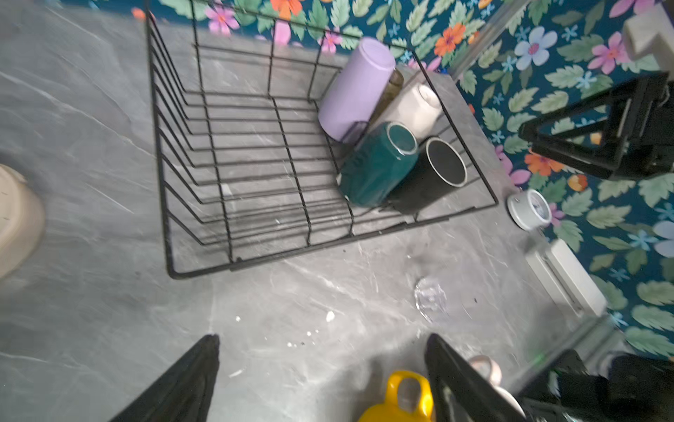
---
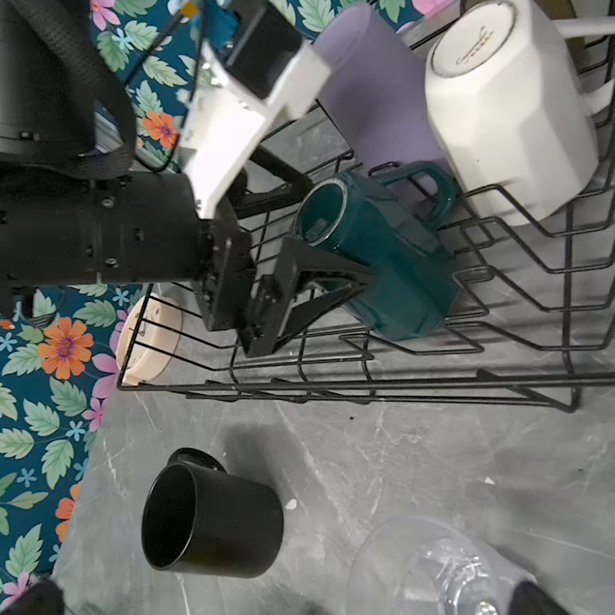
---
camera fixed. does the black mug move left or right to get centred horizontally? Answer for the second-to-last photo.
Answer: Left.
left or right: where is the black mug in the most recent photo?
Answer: Left.
